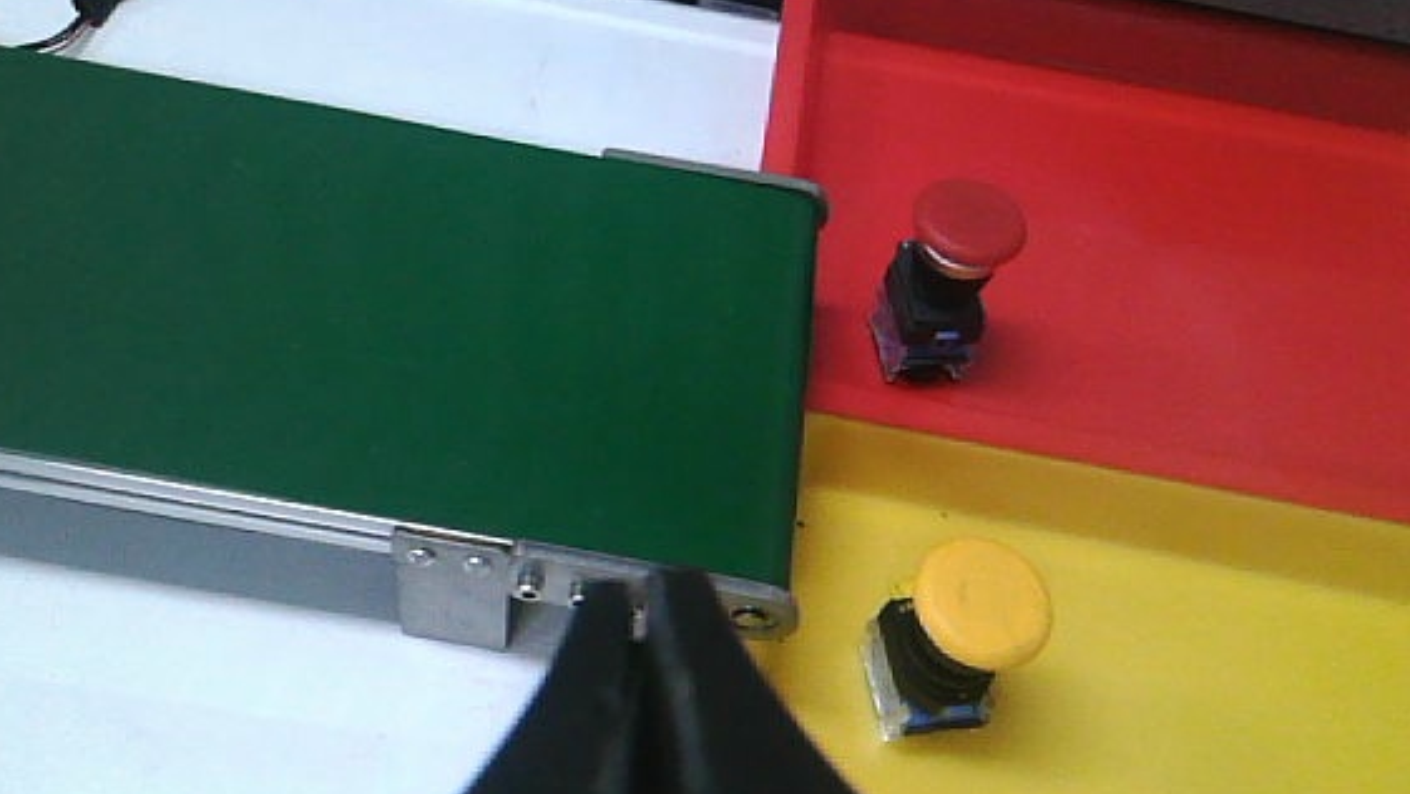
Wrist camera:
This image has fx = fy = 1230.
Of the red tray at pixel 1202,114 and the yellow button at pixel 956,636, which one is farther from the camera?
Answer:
I'd go with the red tray.
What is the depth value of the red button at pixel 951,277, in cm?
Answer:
Approximately 41.6 cm.
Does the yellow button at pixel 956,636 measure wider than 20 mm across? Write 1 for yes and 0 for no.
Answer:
1
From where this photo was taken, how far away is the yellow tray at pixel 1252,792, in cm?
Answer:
38.6 cm.
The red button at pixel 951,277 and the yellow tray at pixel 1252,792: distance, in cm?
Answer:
~18.4 cm
